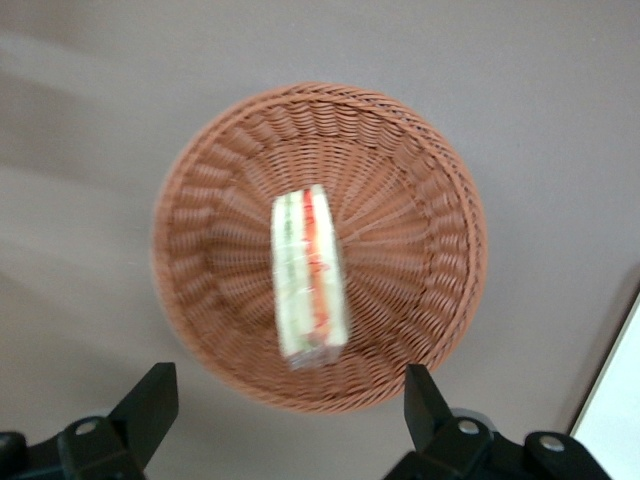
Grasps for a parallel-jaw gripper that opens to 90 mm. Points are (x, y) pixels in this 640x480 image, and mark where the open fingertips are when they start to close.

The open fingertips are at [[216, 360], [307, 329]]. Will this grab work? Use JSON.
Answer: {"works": false, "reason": "finger_hits_object"}

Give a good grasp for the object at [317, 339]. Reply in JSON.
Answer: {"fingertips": [[266, 300], [355, 285]]}

